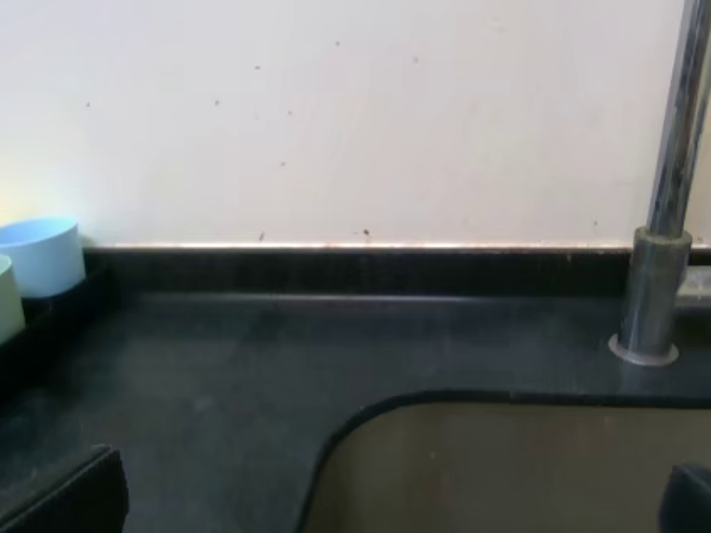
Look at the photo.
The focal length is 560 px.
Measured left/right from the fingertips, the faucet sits eighteen centimetres right.
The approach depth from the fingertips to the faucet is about twenty-six centimetres.
